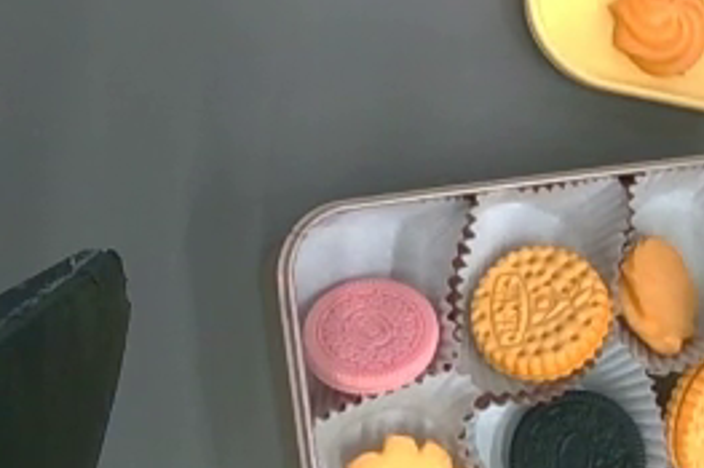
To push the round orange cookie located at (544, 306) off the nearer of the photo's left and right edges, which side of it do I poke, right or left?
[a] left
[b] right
a
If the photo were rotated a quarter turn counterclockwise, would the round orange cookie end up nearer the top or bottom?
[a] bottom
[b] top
b
